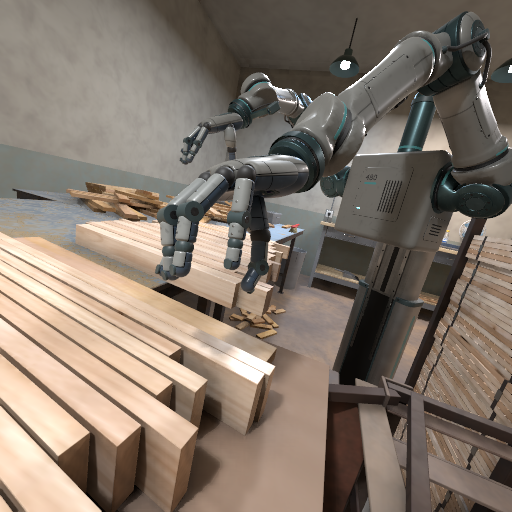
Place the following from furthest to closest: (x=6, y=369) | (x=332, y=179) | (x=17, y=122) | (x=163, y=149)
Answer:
1. (x=163, y=149)
2. (x=17, y=122)
3. (x=332, y=179)
4. (x=6, y=369)

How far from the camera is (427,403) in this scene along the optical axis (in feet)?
1.133

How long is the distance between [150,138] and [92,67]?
708 millimetres

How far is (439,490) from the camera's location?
0.748 metres

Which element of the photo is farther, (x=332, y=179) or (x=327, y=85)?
(x=327, y=85)

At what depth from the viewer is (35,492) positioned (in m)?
0.110

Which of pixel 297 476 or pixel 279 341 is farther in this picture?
pixel 279 341

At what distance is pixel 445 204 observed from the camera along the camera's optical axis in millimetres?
560

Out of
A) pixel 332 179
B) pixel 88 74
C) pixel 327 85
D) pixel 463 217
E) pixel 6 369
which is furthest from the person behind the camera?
pixel 327 85

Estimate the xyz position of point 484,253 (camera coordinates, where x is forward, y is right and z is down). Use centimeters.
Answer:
(84.3, 80.6, -0.9)

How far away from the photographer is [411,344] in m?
2.221

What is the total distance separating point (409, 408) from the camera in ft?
1.088

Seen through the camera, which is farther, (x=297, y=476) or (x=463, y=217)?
(x=463, y=217)

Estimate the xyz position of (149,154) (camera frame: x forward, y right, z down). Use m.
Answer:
(2.483, -1.107, -1.055)

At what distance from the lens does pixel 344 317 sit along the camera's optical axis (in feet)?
8.237

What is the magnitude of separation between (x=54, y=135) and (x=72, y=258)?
178.7cm

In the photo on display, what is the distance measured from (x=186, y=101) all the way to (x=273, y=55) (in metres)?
1.451

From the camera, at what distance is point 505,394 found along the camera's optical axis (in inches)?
24.10

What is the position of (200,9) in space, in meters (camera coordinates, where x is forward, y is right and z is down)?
(2.615, -0.608, -2.700)

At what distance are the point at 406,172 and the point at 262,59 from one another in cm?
377.0

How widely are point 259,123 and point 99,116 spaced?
7.946ft

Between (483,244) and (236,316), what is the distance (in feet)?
5.192

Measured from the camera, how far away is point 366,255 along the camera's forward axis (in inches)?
138.39
